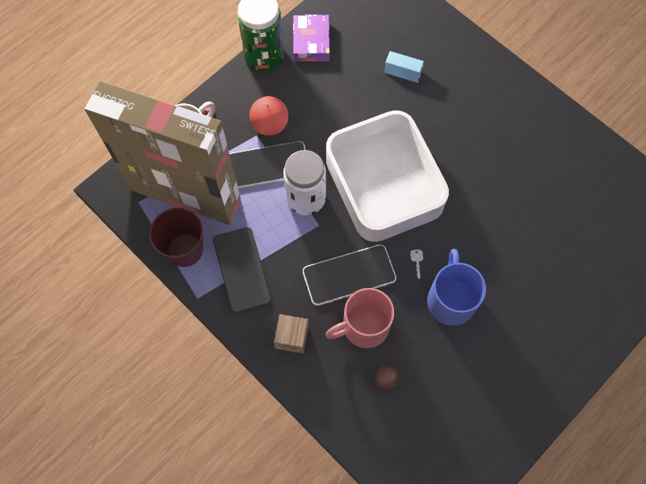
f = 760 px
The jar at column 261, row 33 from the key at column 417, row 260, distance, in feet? 1.7 feet.
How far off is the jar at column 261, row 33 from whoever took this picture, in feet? 4.6 feet.
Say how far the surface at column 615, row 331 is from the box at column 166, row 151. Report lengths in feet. 2.7 feet.
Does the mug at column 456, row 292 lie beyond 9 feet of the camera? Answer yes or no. No.
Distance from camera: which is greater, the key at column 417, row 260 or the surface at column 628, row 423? The surface at column 628, row 423.
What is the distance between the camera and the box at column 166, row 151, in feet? 3.8 feet.
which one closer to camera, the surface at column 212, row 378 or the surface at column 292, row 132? The surface at column 292, row 132.
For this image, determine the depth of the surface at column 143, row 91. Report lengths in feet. 7.9 feet.
